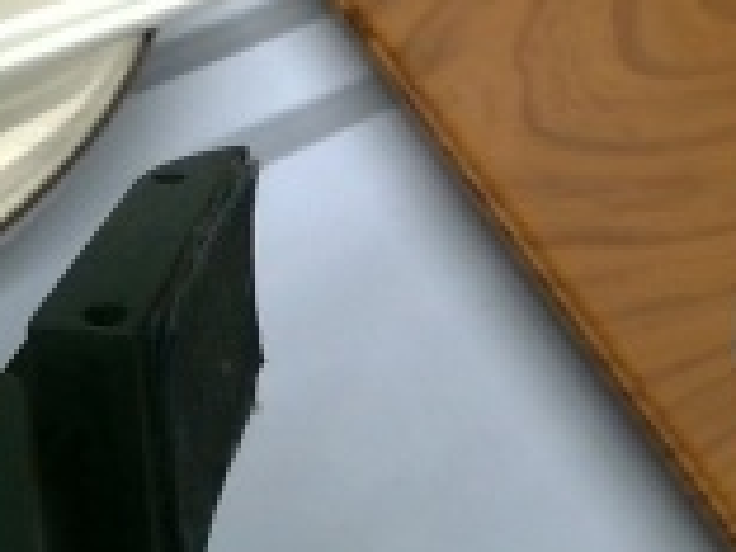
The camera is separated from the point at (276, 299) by 19.8 centimeters.
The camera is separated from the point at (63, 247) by 19.9 centimeters.
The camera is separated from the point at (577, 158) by 21.1 centimeters.
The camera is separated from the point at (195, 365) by 8.4 centimeters.
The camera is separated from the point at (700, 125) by 21.5 centimeters.
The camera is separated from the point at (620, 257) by 20.1 centimeters.
